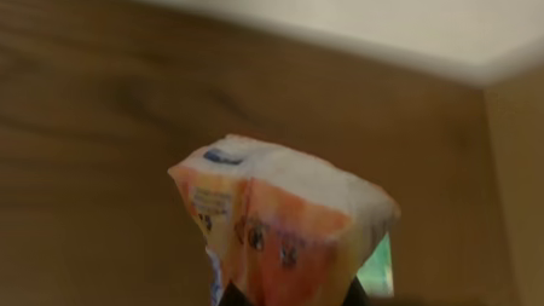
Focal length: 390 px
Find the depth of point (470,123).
Maybe 49.8 centimeters.

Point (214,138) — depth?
I'd say 31.9 centimeters.

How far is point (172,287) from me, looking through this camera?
I'd say 27.8 centimeters.

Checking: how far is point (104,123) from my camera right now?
The depth is 27.9 centimeters.

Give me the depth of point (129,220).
The camera is 27.4 centimeters from point (129,220).

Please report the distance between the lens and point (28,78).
Somewhere near 26.2 centimeters.

